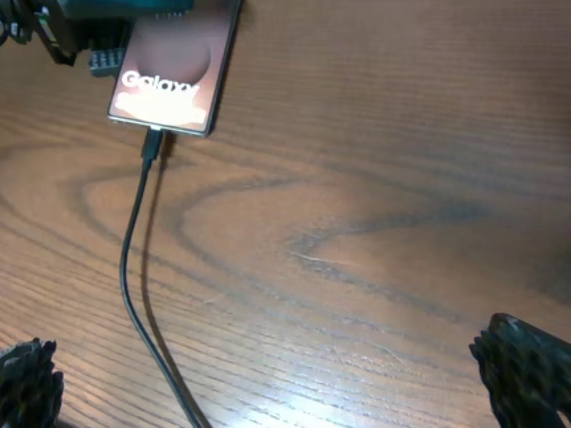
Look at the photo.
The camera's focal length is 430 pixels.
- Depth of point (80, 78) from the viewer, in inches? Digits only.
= 14.2
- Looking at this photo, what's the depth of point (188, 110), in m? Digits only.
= 0.316
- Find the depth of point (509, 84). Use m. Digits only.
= 0.272
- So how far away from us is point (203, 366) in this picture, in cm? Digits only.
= 27.2
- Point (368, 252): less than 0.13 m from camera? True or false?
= false
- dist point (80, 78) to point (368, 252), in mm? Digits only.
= 287
